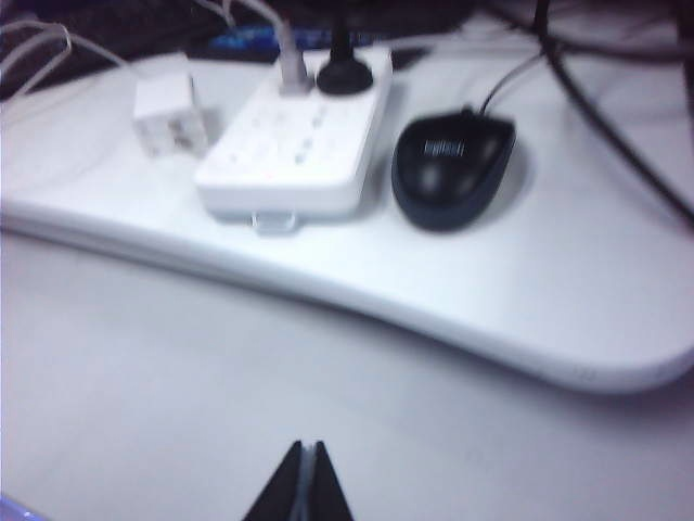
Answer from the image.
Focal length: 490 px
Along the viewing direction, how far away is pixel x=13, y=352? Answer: Approximately 30 centimetres
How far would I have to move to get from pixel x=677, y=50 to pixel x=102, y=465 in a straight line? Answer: Approximately 48 centimetres
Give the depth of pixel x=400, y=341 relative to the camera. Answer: Approximately 27 centimetres
